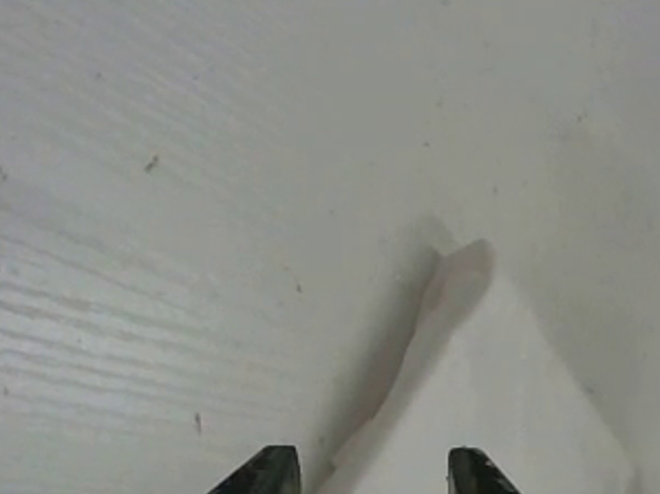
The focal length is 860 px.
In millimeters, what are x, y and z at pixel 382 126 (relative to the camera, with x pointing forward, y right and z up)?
(281, 17, 37)

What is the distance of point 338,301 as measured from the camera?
25.7 cm

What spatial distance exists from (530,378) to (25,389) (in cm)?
18.1

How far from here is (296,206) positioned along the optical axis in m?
0.250

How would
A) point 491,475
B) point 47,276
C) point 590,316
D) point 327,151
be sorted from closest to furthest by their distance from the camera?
1. point 491,475
2. point 47,276
3. point 327,151
4. point 590,316

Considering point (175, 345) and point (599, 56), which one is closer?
point (175, 345)

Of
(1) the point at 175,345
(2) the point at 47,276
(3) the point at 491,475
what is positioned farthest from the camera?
(1) the point at 175,345

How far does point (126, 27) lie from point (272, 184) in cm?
5.4

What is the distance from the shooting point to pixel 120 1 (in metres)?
0.219

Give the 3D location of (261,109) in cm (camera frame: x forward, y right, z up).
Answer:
(24.6, -1.8, 3.7)

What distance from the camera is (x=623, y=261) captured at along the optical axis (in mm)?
392

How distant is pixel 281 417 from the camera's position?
23.5 centimetres

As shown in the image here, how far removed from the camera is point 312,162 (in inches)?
10.11

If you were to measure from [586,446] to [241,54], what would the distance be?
0.210 meters

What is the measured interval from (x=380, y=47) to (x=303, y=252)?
0.078 meters

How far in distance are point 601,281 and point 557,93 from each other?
0.271 ft

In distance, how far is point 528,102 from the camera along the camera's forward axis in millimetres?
346

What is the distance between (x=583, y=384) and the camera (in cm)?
35.3

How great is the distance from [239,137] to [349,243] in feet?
0.158

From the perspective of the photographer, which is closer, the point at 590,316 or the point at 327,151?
the point at 327,151

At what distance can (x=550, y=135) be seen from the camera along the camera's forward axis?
1.169ft

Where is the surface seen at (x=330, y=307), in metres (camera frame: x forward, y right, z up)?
(0.254, 0.000, -0.018)

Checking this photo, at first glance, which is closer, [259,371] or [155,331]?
[155,331]
